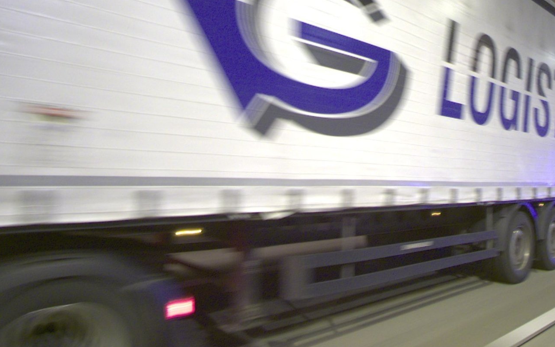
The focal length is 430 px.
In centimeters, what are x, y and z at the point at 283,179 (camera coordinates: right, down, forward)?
(4, 4, 292)

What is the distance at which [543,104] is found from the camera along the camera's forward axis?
6006mm

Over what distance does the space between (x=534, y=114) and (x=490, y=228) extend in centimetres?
162

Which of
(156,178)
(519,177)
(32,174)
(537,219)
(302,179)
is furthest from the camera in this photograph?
(537,219)

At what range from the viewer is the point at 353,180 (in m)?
3.33

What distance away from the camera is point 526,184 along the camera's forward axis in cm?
555

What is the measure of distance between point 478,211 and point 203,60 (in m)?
4.78

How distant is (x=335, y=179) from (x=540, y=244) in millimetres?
4662

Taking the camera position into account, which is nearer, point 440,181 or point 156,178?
point 156,178

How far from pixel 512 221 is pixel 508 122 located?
1269 mm

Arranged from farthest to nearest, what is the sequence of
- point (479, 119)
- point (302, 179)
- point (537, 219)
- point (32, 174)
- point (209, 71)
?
1. point (537, 219)
2. point (479, 119)
3. point (302, 179)
4. point (209, 71)
5. point (32, 174)

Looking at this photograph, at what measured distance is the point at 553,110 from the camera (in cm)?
619

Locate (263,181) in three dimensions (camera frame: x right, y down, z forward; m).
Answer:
(-0.09, 0.05, 2.86)

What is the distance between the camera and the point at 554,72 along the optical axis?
6.23 meters

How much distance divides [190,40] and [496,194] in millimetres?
4164

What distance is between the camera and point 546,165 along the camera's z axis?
6.03 m

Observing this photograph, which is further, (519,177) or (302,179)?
(519,177)

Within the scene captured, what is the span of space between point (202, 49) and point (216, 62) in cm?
12

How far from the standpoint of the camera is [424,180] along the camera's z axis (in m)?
4.07

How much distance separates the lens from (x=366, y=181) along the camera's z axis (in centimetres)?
344

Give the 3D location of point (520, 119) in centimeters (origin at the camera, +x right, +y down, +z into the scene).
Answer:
(315, -67, 549)

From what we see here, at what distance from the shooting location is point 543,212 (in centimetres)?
639

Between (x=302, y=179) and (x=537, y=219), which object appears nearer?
(x=302, y=179)
